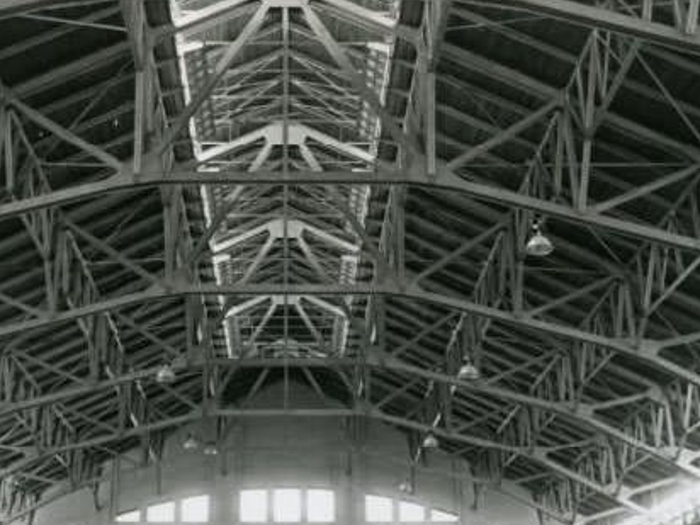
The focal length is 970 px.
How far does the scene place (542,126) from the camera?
82.0ft

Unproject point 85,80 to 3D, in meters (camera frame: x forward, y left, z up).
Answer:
(23.77, 6.46, 4.41)

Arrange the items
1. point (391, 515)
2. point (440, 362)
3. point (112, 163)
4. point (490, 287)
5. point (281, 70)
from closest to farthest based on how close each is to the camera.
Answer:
point (112, 163) → point (281, 70) → point (490, 287) → point (440, 362) → point (391, 515)

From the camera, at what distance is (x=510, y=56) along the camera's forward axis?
22775 millimetres

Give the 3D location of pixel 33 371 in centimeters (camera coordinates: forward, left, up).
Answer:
(3910, 1302, -447)

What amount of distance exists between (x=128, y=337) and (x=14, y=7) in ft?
94.0

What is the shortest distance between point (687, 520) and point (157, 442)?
27.6m

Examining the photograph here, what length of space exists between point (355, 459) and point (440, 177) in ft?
115

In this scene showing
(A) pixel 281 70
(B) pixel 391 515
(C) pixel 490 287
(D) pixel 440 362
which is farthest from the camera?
(B) pixel 391 515

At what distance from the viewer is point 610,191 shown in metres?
26.7

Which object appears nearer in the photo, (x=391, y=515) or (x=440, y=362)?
(x=440, y=362)

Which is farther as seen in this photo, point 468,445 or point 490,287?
point 468,445

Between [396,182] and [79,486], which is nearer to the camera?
[396,182]

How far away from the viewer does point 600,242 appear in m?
28.4

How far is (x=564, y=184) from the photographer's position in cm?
2610

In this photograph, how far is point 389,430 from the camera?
54.5 m

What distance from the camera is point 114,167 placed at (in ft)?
69.0

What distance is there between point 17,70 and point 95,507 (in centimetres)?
3559

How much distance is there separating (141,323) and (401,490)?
68.0 ft

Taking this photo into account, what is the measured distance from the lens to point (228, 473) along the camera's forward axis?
53180mm

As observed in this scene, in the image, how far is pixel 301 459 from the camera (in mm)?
53945

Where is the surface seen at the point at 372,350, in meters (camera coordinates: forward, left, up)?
(35.93, -0.83, -3.30)

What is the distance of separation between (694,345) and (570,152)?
535 inches
